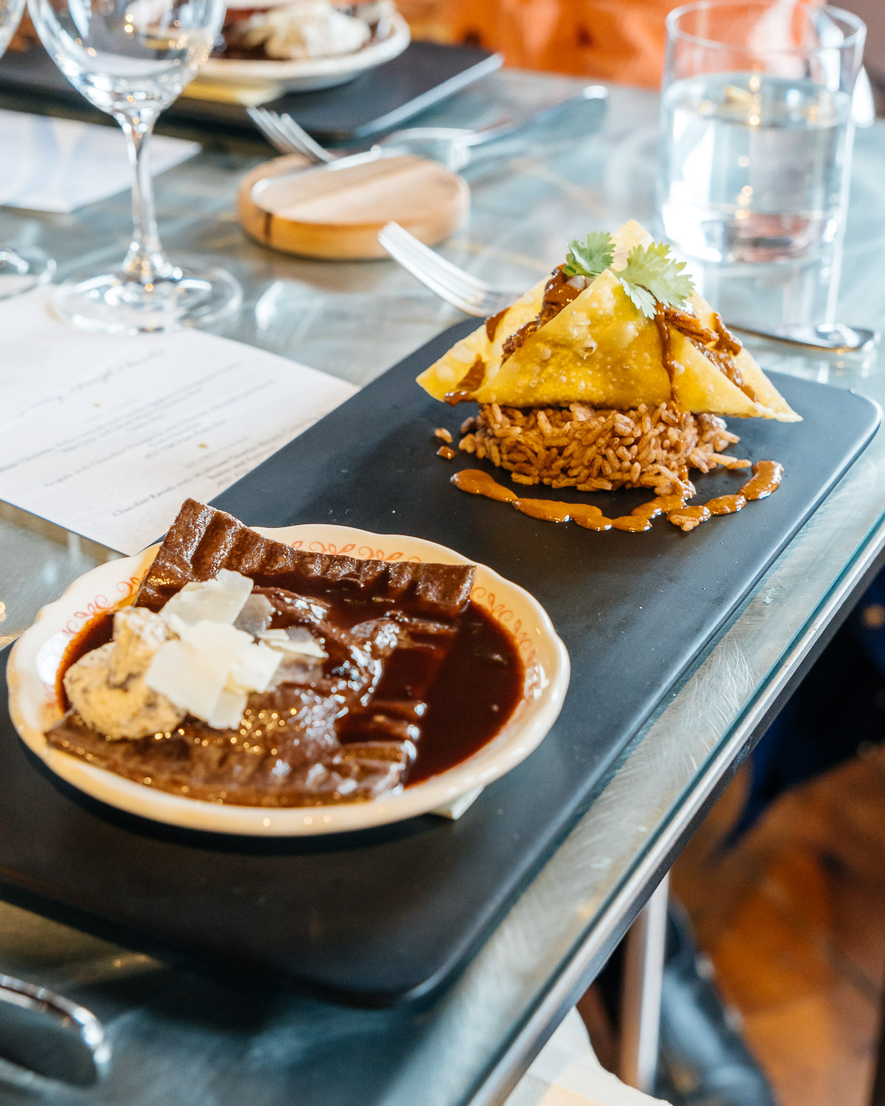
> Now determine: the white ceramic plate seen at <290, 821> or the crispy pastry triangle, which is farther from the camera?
The farther one is the crispy pastry triangle.
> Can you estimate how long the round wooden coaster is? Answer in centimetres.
Roughly 11.2 centimeters.
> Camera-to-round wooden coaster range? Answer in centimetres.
Roughly 86.5 centimeters from the viewpoint.
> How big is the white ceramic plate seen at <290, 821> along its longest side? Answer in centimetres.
I'd say 15.1 centimeters.
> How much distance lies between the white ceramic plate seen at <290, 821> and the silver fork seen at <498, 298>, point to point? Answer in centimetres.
Close to 37.6 centimeters.
